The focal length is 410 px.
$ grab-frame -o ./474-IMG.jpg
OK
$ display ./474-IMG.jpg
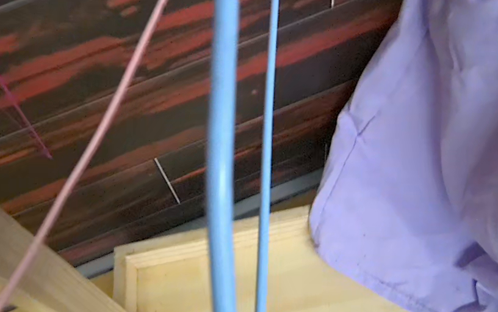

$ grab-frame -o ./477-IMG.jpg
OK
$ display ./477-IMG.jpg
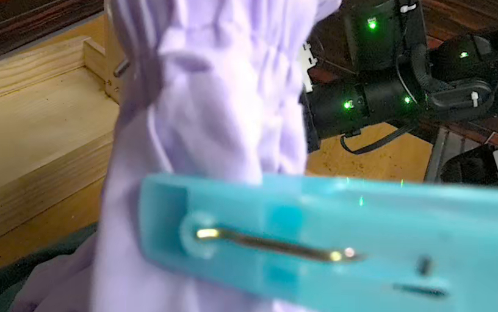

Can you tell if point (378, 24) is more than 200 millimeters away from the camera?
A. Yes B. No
A. Yes
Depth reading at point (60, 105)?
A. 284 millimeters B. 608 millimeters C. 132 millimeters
B. 608 millimeters
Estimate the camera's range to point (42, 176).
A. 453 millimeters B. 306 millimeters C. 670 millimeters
A. 453 millimeters
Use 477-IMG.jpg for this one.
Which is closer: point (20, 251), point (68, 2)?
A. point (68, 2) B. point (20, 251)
B. point (20, 251)
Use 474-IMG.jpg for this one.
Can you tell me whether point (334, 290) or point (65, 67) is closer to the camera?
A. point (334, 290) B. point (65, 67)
B. point (65, 67)
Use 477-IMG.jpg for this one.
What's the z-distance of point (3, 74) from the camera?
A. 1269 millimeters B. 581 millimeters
B. 581 millimeters
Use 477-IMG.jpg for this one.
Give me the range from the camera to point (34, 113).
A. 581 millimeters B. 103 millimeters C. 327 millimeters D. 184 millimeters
A. 581 millimeters
